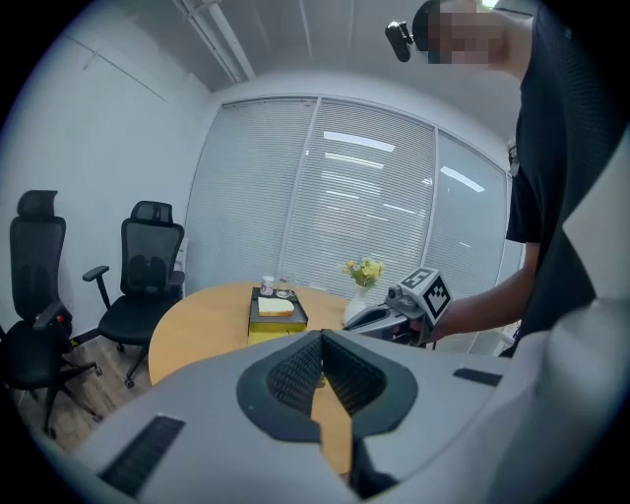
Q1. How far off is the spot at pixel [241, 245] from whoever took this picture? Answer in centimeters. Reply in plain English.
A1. Along the camera's viewing axis, the spot at pixel [241, 245] is 119.2 centimeters out.

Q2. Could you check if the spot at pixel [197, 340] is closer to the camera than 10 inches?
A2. no

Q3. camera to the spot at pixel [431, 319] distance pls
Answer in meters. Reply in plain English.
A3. The camera is separated from the spot at pixel [431, 319] by 0.186 meters.

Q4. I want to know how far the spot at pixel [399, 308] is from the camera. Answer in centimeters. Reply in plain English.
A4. The range from the camera to the spot at pixel [399, 308] is 22.9 centimeters.

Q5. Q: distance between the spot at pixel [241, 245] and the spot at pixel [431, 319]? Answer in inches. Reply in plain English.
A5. Taking depth into account, the spot at pixel [241, 245] and the spot at pixel [431, 319] are 51.5 inches apart.

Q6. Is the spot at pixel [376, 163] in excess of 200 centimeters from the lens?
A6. no

